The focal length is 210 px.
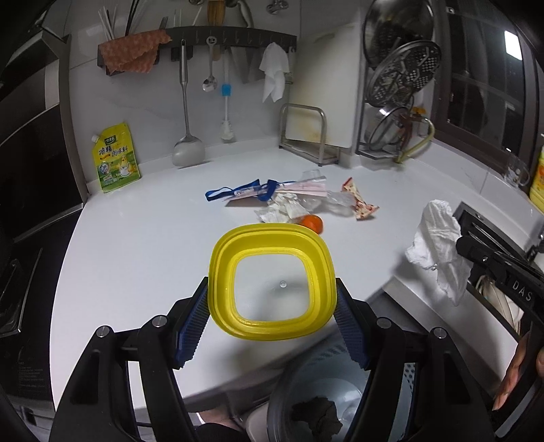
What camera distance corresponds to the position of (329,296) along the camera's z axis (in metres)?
0.11

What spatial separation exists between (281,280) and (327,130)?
0.45 meters

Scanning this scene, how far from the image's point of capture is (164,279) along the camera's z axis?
0.784 feet

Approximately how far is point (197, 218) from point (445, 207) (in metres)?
0.37

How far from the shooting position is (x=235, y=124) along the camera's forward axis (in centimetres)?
60.5

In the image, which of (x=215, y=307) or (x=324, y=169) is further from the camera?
(x=324, y=169)

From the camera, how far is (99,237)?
0.29 m

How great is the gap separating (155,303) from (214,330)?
8.4cm

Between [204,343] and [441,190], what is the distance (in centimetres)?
77.2

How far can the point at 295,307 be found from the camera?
0.22m

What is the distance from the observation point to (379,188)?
48.2 cm

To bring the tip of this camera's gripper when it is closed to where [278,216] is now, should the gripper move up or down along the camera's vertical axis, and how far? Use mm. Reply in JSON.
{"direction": "up", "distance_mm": 51}

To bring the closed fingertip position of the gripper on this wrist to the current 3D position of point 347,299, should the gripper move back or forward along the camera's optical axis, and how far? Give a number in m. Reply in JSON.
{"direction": "back", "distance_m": 0.037}

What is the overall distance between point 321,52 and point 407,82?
273 mm

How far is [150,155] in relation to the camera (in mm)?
513

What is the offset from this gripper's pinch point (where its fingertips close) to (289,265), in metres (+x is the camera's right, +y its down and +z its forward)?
(0.023, 0.014, 0.140)

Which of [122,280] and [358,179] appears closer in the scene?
[122,280]

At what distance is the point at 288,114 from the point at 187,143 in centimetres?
35.0

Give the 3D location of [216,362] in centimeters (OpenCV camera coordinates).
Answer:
(-5.3, 12.8, 16.2)

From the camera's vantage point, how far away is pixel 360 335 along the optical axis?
0.07 meters

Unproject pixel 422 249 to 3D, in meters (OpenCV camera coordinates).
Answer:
(0.166, 0.024, 0.187)

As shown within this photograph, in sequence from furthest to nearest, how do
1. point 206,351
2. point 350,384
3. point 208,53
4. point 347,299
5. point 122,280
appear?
1. point 208,53
2. point 350,384
3. point 122,280
4. point 206,351
5. point 347,299

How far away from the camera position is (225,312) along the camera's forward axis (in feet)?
0.34

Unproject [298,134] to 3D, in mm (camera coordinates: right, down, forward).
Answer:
(84, -297, 616)

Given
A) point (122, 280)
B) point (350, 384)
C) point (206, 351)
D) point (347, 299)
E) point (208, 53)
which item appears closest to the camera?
point (347, 299)

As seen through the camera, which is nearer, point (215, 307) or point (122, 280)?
point (215, 307)

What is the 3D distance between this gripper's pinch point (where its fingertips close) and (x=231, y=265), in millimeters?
28
